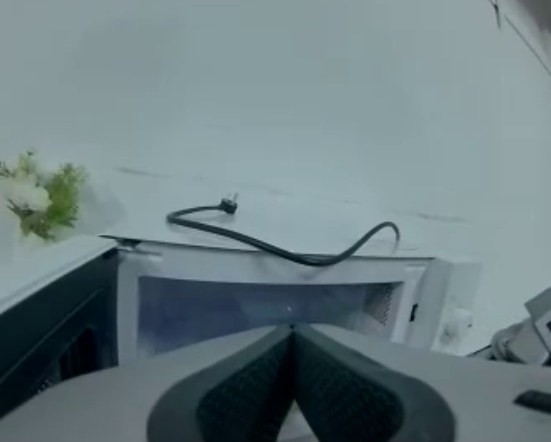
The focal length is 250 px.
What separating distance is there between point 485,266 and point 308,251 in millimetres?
1063

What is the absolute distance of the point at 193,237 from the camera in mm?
221

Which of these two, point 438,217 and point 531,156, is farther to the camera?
point 531,156

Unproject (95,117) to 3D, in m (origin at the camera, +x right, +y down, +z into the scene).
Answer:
(-0.358, -0.193, 0.424)

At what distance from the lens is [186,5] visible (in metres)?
0.435

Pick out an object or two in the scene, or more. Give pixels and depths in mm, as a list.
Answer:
- microwave (271, 303): 530 mm

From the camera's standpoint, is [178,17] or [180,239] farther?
[178,17]

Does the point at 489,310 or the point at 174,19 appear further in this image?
the point at 489,310

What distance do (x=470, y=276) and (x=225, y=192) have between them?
0.457 metres

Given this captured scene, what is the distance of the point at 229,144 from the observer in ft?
1.672

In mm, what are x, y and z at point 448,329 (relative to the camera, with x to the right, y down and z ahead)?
(232, 154, 295)

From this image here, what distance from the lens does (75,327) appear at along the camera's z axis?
11.8cm

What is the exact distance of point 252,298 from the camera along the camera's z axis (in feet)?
1.697

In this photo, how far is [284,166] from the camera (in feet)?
1.811

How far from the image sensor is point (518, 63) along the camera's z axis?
85.2 centimetres

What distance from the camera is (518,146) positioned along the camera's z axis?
0.880 meters

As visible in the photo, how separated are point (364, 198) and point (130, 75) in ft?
1.988

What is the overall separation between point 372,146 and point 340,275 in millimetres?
478
